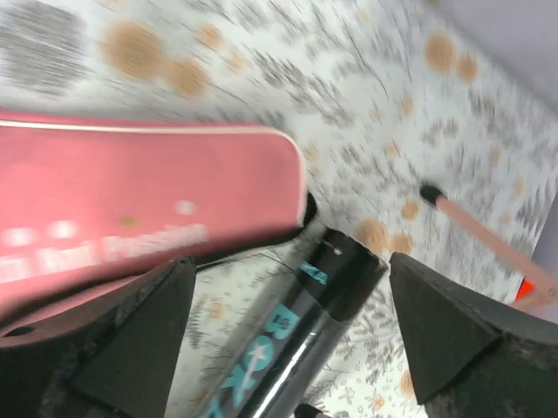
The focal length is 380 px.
What depth would a depth sensor at the camera report for point (468, 218) in cm? No need to be exact. Answer: 34 centimetres
Can you tell how far point (222, 45) is from the camera in cm? No need to be exact. Answer: 30 centimetres
I need to know if point (175, 343) is closer than 9.3 centimetres to the camera. (yes/no) Answer: no
